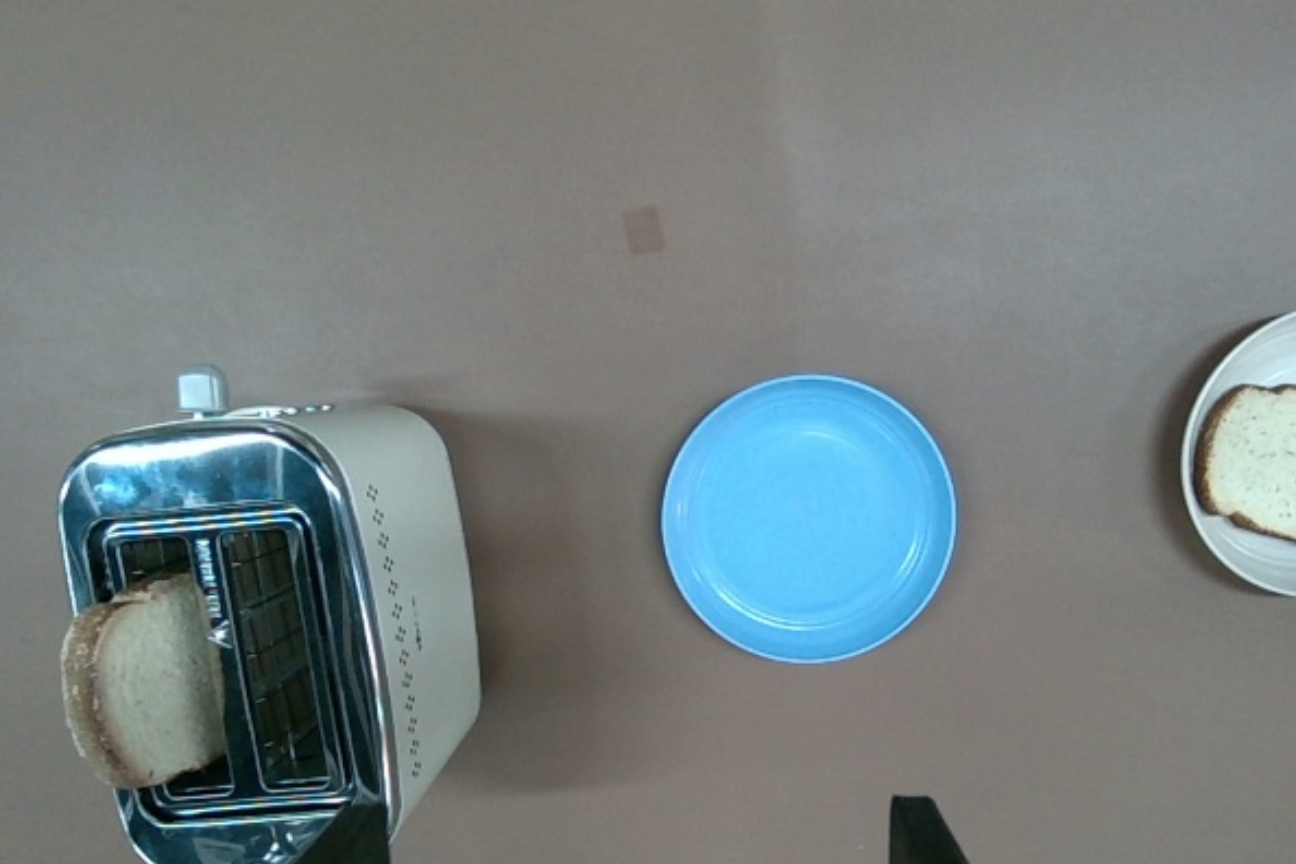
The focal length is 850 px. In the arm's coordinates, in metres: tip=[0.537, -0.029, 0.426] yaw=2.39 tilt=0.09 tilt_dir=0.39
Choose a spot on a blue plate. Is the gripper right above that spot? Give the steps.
Blue plate: pixel (810, 509)
Going straight down, the gripper lands at: (705, 484)
Gap right in the picture ≈ 0.072 m
Gap up in the picture ≈ -0.019 m
Picture right, in the arm's axes = (cos(yaw), sin(yaw)) = (cos(2.39), sin(2.39)) = (-0.731, 0.683)
Picture up, in the arm's axes = (-sin(yaw), cos(yaw)) = (-0.683, -0.731)
Move = gap right × picture right + gap up × picture up = 0.072 × (-0.731, 0.683) + (-0.019) × (-0.683, -0.731) = (-0.040, 0.063) m
Goal = tip + move = (0.537, -0.029) + (-0.040, 0.063) = (0.497, 0.034) m
Distance to move = √((-0.040)² + 0.063²) = 0.075 m
Lined up (within 0.02 m)? 0.075 ≥ 0.02, so no
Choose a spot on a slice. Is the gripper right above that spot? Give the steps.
Slice: pixel (140, 670)
Going straight down, the gripper lands at: (705, 484)
Gap right in the picture ≈ -0.269 m
Gap up in the picture ≈ -0.057 m
Picture right, in the arm's axes = (cos(yaw), sin(yaw)) = (cos(2.39), sin(2.39)) = (-0.731, 0.683)
Picture up, in the arm's axes = (-sin(yaw), cos(yaw)) = (-0.683, -0.731)
Move = gap right × picture right + gap up × picture up = -0.269 × (-0.731, 0.683) + (-0.057) × (-0.683, -0.731) = (0.236, -0.142) m
Goal = tip + move = (0.537, -0.029) + (0.236, -0.142) = (0.773, -0.171) m
Distance to move = √(0.236² + (-0.142)²) = 0.275 m
Lined up (within 0.02 m)? 0.275 ≥ 0.02, so no
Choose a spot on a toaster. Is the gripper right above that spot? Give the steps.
Toaster: pixel (310, 518)
Going straight down, the gripper lands at: (705, 484)
Gap right in the picture ≈ -0.191 m
Gap up in the picture ≈ 0.012 m (measured parallel to the ground, though from here the point appears below the landing spot)
Picture right, in the arm's axes = (cos(yaw), sin(yaw)) = (cos(2.39), sin(2.39)) = (-0.731, 0.683)
Picture up, in the arm's axes = (-sin(yaw), cos(yaw)) = (-0.683, -0.731)
Move = gap right × picture right + gap up × picture up = -0.191 × (-0.731, 0.683) + 0.012 × (-0.683, -0.731) = (0.131, -0.139) m
Goal = tip + move = (0.537, -0.029) + (0.131, -0.139) = (0.668, -0.168) m
Distance to move = √(0.131² + (-0.139)²) = 0.191 m
Lined up (within 0.02 m)? 0.191 ≥ 0.02, so no
